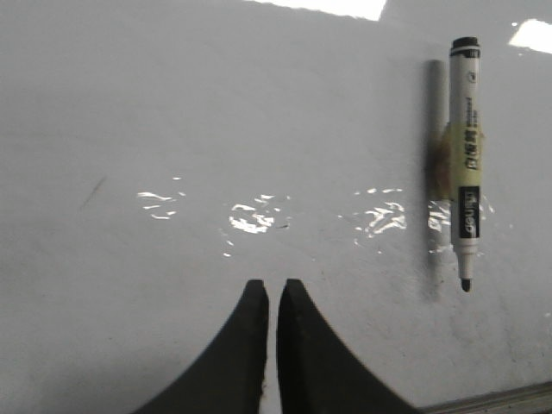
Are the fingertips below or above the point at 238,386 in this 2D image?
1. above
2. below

1

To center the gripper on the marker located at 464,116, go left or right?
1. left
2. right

2

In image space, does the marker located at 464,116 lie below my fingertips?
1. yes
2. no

2

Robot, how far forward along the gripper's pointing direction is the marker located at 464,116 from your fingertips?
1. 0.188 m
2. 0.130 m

2

